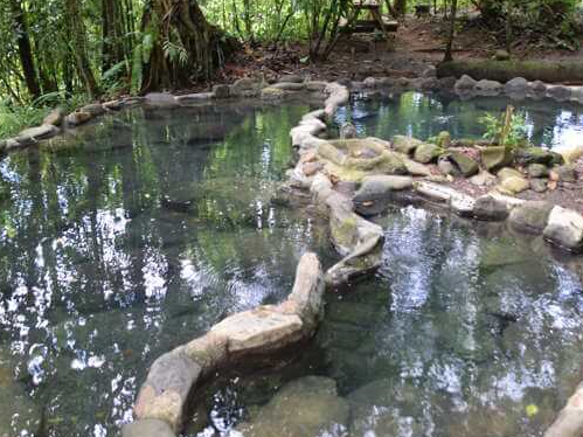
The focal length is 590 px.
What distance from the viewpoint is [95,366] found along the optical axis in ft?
10.4

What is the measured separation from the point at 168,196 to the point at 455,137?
12.7 ft

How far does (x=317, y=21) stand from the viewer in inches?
460

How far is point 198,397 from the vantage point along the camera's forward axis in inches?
115

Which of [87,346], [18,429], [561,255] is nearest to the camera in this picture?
[18,429]

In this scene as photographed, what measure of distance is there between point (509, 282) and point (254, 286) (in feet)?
5.76

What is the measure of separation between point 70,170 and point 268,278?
336 centimetres

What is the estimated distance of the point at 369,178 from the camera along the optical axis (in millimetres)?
5528

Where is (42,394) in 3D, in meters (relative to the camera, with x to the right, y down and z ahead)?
(-1.26, 0.89, 2.96)

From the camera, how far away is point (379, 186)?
17.9ft

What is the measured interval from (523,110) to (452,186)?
441 centimetres

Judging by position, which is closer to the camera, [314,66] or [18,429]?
[18,429]

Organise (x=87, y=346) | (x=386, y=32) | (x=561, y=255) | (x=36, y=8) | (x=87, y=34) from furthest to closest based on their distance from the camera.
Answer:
(x=386, y=32) → (x=87, y=34) → (x=36, y=8) → (x=561, y=255) → (x=87, y=346)

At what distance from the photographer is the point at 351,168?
5.80 meters

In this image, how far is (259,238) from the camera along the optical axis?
15.5ft

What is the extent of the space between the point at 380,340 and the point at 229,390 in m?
0.96

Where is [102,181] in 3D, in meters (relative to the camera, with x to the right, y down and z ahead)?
(-1.96, -0.38, 6.04)

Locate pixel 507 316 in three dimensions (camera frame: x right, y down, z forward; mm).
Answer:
(1336, 603, 3670)

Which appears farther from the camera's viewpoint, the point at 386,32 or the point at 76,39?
the point at 386,32

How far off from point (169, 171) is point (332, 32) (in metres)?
6.74

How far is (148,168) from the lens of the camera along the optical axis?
6.48 meters

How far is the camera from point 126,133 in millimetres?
7956
